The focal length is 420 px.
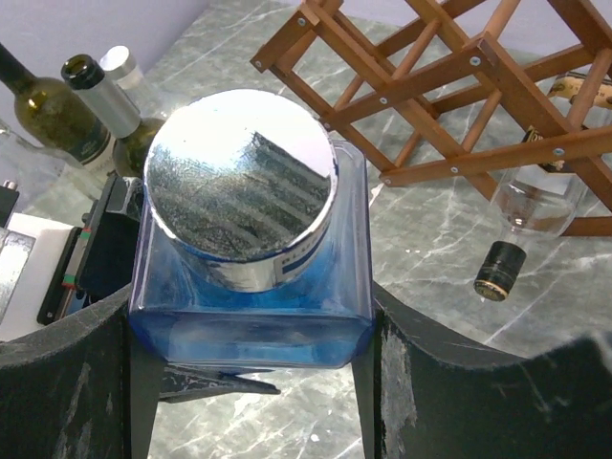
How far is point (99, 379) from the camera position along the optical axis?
8.3 centimetres

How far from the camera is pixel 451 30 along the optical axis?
0.431m

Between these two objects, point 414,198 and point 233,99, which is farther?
point 414,198

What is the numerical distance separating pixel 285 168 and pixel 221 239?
18 millimetres

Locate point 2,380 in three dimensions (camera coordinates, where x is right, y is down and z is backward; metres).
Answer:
(-0.041, 0.021, -0.053)

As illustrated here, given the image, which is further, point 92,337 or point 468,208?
point 468,208

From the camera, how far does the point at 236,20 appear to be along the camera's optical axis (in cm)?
76.2

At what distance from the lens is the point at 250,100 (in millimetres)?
81

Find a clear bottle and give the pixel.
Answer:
[535, 191]

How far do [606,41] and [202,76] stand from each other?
0.568 metres

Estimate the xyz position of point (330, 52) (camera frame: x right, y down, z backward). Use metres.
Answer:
(0.038, -0.286, -0.671)

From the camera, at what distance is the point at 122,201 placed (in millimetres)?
197

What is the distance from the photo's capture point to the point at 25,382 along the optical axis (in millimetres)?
59

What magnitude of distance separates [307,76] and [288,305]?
61.9 cm

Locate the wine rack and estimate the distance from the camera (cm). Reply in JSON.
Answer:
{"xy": [526, 147], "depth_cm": 35.8}

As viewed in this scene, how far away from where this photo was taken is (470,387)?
0.174 ft

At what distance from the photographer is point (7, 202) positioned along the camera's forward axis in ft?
0.510

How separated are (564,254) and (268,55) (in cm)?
37.9
